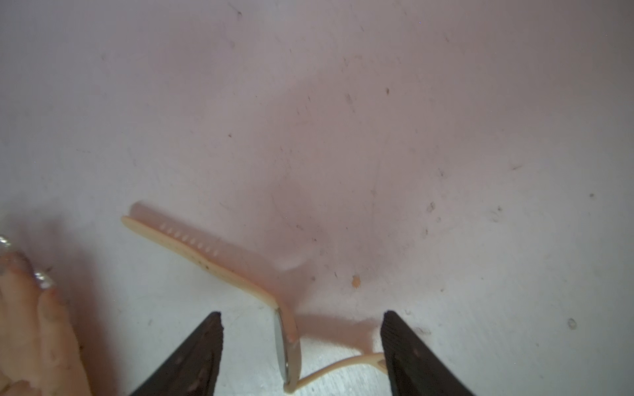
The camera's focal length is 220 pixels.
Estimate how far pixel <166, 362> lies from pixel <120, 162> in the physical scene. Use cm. Around 14.2 cm.
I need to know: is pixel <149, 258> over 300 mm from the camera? No.
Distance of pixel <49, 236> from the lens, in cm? Around 15.0 cm.
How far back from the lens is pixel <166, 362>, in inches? Around 2.7 in.
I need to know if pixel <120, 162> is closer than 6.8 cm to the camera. No.
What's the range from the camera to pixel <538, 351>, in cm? Around 13.5 cm.
